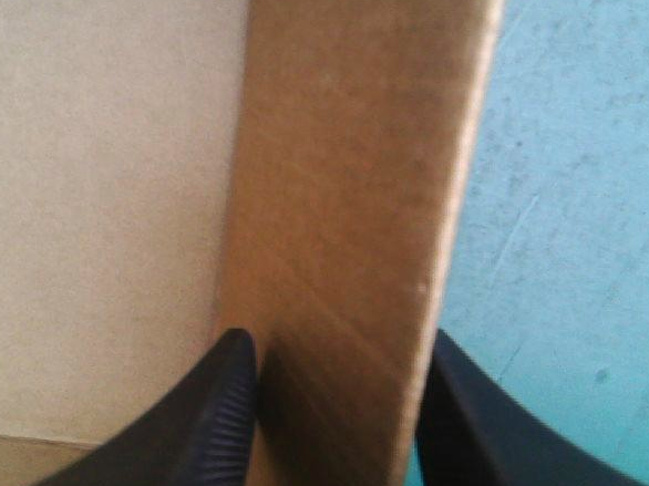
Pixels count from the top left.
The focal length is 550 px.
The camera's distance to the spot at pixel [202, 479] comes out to 7.8 centimetres.
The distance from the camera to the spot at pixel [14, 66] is 15.7 centimetres.
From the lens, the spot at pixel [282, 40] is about 12.9 centimetres away.
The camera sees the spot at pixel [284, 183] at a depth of 12.6 centimetres.
